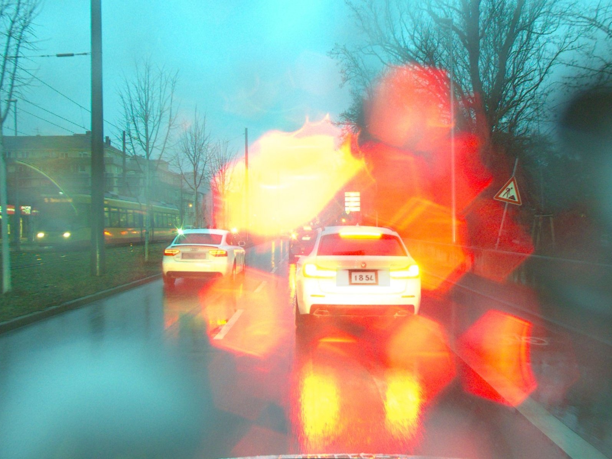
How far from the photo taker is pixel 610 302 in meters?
9.77

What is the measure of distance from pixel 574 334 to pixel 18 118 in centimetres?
1067

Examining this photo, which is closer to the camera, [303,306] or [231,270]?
[303,306]

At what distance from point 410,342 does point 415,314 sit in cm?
35

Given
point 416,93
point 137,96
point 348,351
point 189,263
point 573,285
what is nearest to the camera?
point 348,351

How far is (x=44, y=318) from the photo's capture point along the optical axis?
9.84 meters

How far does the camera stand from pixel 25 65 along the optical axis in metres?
12.3

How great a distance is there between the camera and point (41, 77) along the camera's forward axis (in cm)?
1232

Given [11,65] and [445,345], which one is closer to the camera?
[445,345]

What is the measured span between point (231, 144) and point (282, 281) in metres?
34.7

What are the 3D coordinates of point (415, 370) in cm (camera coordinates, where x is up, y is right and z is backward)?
(-174, 142, -801)

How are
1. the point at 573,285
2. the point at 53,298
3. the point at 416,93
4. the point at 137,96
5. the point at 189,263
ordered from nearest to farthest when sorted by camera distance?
the point at 573,285 → the point at 53,298 → the point at 189,263 → the point at 137,96 → the point at 416,93

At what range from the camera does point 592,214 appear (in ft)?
53.4

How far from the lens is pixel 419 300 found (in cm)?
816

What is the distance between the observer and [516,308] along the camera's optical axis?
37.0 feet

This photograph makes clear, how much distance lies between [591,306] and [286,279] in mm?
5640

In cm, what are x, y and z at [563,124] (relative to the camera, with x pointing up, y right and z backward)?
(276, 712, -1695)

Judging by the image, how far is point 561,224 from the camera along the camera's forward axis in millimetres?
20420

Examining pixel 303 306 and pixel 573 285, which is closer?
pixel 303 306

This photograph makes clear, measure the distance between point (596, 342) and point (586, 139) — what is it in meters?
10.4

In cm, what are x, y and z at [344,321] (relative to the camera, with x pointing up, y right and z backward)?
(-115, 51, -808)

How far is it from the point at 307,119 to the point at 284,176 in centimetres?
689

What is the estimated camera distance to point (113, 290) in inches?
533
